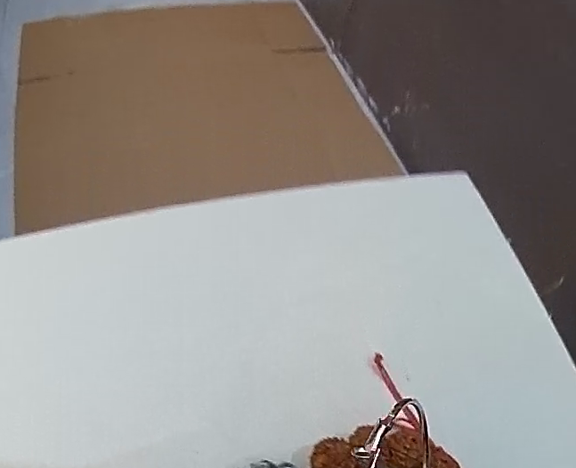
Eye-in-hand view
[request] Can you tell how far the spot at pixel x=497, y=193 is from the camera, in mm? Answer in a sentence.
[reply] From where the picture was taken, the spot at pixel x=497, y=193 is about 803 mm away.
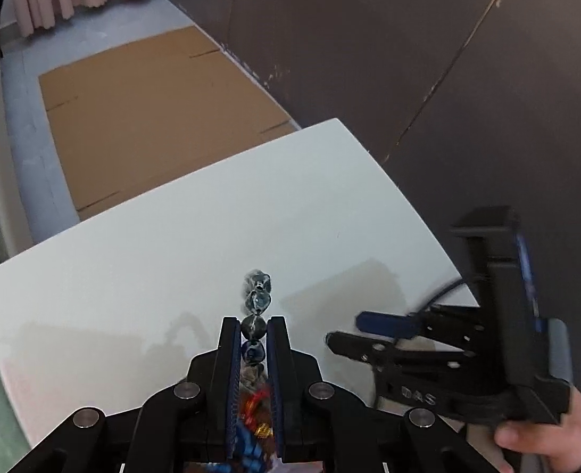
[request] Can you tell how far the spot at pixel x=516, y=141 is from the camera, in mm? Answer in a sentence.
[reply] From where the picture was taken, the spot at pixel x=516, y=141 is about 490 mm away.
